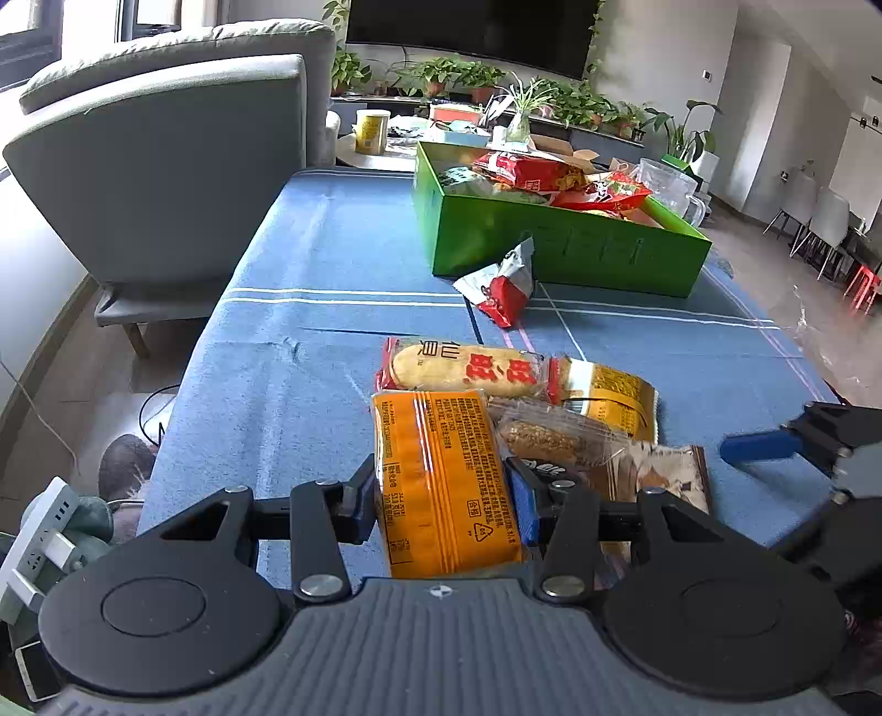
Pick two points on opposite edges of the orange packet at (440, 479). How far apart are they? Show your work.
True size ≈ 3.9 cm
Edge pixels: (381, 491), (502, 467)
Apparent size = sqrt((502 - 381)^2 + (491 - 467)^2) = 123 px
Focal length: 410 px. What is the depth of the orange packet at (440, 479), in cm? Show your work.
Distance from the camera = focal length * true size / apparent size = 410 * 3.9 / 123 = 13.0 cm
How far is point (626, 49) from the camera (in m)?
2.074
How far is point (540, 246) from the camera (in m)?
0.316
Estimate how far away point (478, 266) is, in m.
0.323
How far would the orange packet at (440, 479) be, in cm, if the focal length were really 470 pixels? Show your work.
Distance from the camera = focal length * true size / apparent size = 470 * 3.9 / 123 = 14.9 cm
